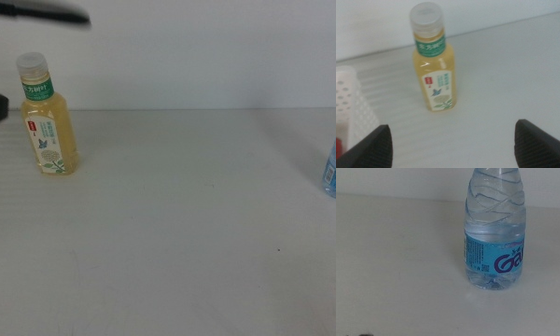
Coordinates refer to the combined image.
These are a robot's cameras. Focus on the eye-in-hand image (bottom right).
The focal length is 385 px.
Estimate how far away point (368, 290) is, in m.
0.422
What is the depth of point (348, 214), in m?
0.593
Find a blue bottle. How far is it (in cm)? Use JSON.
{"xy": [496, 211], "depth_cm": 37.8}
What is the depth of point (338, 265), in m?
0.466
